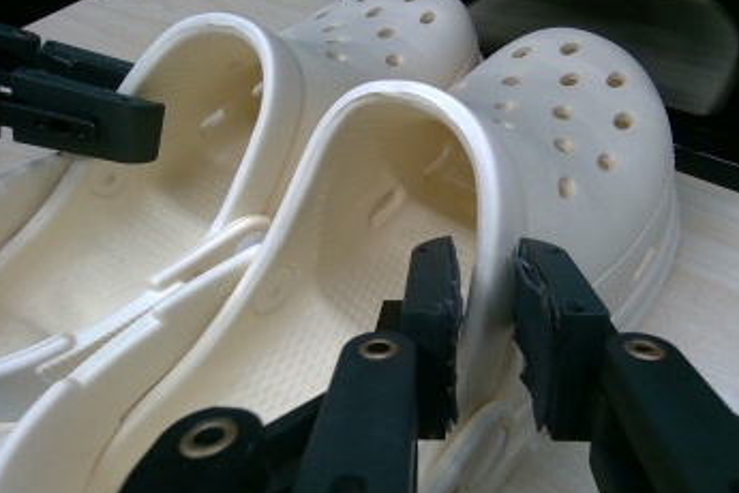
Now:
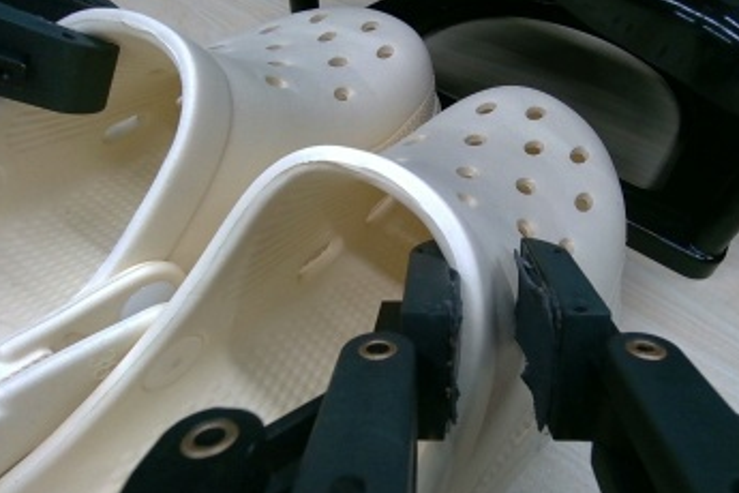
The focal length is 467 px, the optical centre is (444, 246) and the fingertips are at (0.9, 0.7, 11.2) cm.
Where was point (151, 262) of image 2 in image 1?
[250, 215]
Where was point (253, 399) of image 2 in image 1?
[341, 325]
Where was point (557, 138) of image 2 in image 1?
[593, 67]
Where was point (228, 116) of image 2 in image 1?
[300, 89]
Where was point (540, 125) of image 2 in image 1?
[576, 58]
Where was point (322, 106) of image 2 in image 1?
[377, 73]
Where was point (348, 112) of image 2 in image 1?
[398, 75]
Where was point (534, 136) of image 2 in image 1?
[569, 69]
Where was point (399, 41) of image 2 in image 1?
[440, 6]
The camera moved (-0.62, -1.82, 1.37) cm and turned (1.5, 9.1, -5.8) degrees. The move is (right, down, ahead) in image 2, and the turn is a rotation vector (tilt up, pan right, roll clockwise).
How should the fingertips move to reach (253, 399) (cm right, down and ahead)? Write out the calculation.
Same point in image 1: (341, 325)
Lens distortion: small
With the camera's turn undone = (341, 325) rotated by (-1.5, -9.1, 5.8) degrees = (250, 327)
Parallax in y = 327 - 399 = -72 px
Pixels from centre = 327 - 246 = 81 px
Depth = (focal length · move down - pixels from centre · move ahead) / parallax = (467 · (-1.82) - 81 · 1.37) / (-72) = (-849.94 - 110.97) / (-72) = -960.91 / (-72) = 13.3 cm
Right of the camera = (x - centre x) · depth / focal length = (253 - 444) · 13.3 / 467 = -5.4 cm
Down from the camera = (y - centre y) · depth / focal length = (399 - 246) · 13.3 / 467 = 4.4 cm
Offset = (right, down, depth) - fingertips = (-5.4, 4.4, 13.3) - (0.9, 0.7, 11.2) = (-6.3, 3.7, 2.1) cm
If I closed now, would that point be between the fingertips? no
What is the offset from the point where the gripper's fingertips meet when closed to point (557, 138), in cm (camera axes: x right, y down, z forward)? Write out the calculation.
Same point in image 1: (593, 67)
Lens distortion: small
With the camera's turn undone = (593, 67) rotated by (-1.5, -9.1, 5.8) degrees = (529, 99)
Parallax in y = 99 - 138 = -39 px
Pixels from centre = 99 - 246 = -147 px
Depth = (focal length · move down - pixels from centre · move ahead) / parallax = (467 · (-1.82) - (-147) · 1.37) / (-39) = (-849.94 - (-201.39)) / (-39) = -648.55 / (-39) = 16.6 cm
Right of the camera = (x - centre x) · depth / focal length = (557 - 444) · 16.6 / 467 = 4.0 cm
Down from the camera = (y - centre y) · depth / focal length = (138 - 246) · 16.6 / 467 = -3.8 cm
Offset = (right, down, depth) - fingertips = (4.0, -3.8, 16.6) - (0.9, 0.7, 11.2) = (3.1, -4.5, 5.4) cm
If I closed now, would that point be between the fingertips? no
